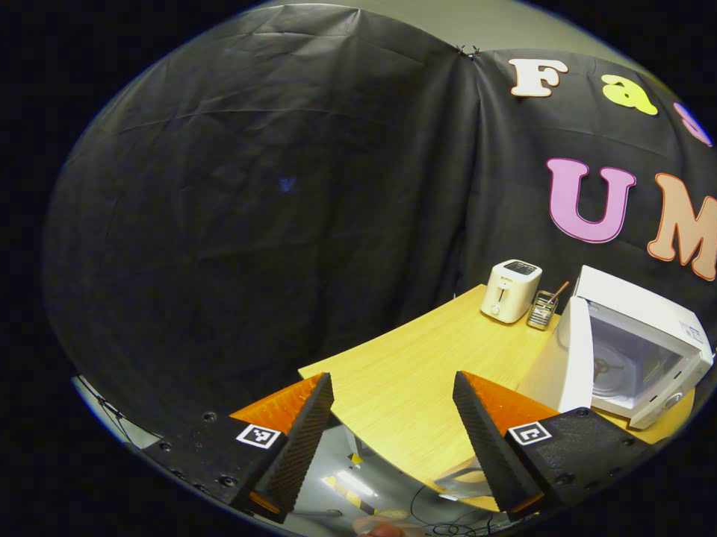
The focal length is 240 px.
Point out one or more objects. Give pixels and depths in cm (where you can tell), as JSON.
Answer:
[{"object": "small rack", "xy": [543, 309], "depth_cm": 52.6}, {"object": "floor", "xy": [429, 500]}, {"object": "microwave", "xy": [653, 335]}, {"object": "cream toaster", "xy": [510, 289], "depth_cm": 54.6}]

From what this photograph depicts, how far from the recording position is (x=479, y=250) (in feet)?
2.790

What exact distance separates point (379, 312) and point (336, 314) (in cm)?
15.7

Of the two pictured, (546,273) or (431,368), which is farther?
(546,273)

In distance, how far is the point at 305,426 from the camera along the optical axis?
0.084 metres

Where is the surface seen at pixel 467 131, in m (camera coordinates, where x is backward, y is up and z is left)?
(-0.707, 0.609, -0.393)

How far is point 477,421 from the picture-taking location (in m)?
0.079

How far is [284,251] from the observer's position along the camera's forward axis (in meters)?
0.553

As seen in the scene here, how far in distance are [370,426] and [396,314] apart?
1.937 feet

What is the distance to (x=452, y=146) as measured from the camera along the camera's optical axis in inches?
28.72

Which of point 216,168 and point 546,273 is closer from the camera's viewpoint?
point 216,168

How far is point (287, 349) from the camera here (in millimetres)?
637

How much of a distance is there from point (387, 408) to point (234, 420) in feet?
1.143

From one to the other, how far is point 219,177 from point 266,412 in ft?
1.665

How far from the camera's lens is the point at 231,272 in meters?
0.497

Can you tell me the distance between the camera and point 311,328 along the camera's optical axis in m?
0.662

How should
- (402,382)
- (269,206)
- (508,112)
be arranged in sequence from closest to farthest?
(402,382), (269,206), (508,112)

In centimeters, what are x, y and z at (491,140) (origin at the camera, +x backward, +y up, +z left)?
(-71.1, 59.1, -50.4)
